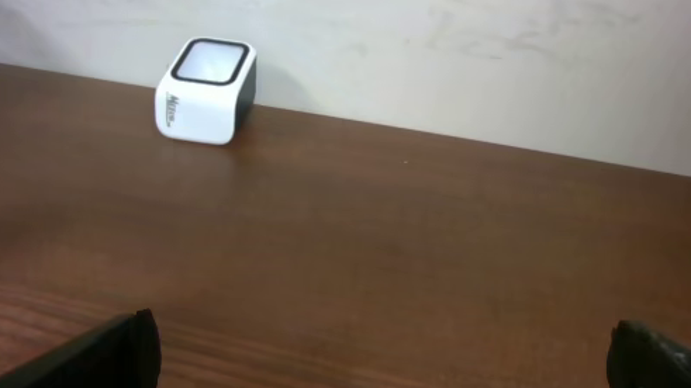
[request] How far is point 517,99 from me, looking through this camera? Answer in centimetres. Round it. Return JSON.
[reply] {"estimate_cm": 59}
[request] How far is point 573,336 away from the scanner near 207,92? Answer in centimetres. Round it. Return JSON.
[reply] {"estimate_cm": 43}
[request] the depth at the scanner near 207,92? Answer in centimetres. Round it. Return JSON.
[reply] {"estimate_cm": 51}
